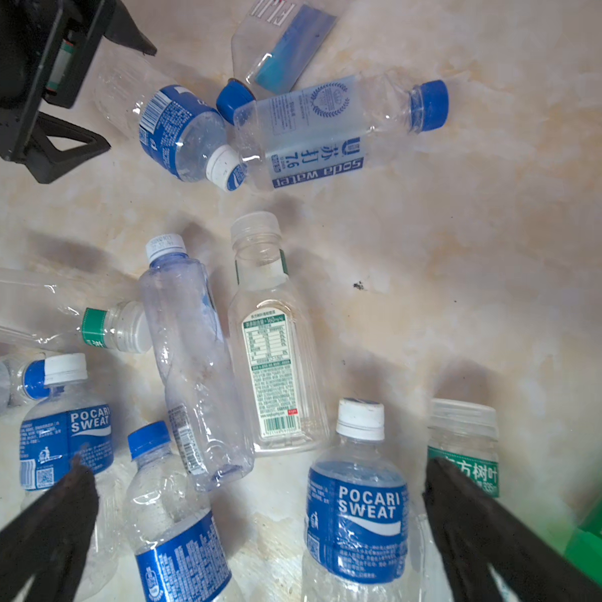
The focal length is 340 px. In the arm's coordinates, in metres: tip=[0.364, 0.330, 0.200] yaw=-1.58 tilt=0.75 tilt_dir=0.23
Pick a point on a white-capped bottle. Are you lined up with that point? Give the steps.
White-capped bottle: pixel (271, 331)
Spot straight below the gripper: (299, 423)
Error right in the picture ≈ -0.016 m
Error up in the picture ≈ 0.054 m
Picture right, in the arm's axes = (cos(yaw), sin(yaw)) = (cos(-1.58), sin(-1.58)) = (-0.009, -1.000)
Picture up, in the arm's axes = (-sin(yaw), cos(yaw)) = (1.000, -0.009)
Move = error right × picture right + error up × picture up = -0.016 × (-0.009, -1.000) + 0.054 × (1.000, -0.009) = (0.054, 0.016) m
New position = tip + move = (0.364, 0.330) + (0.054, 0.016) = (0.418, 0.346) m
Length of the move = √(0.054² + 0.016²) = 0.056 m
Lined up (within 0.02 m)? 0.056 ≥ 0.02, so no
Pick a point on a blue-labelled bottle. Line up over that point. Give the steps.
Blue-labelled bottle: pixel (158, 114)
Spot straight below the gripper: (299, 423)
Error right in the picture ≈ -0.104 m
Error up in the picture ≈ 0.222 m
Picture right, in the arm's axes = (cos(yaw), sin(yaw)) = (cos(-1.58), sin(-1.58)) = (-0.009, -1.000)
Picture up, in the arm's axes = (-sin(yaw), cos(yaw)) = (1.000, -0.009)
Move = error right × picture right + error up × picture up = -0.104 × (-0.009, -1.000) + 0.222 × (1.000, -0.009) = (0.223, 0.102) m
New position = tip + move = (0.364, 0.330) + (0.223, 0.102) = (0.587, 0.432) m
Length of the move = √(0.223² + 0.102²) = 0.245 m
Already lined up (within 0.02 m)? 0.245 ≥ 0.02, so no
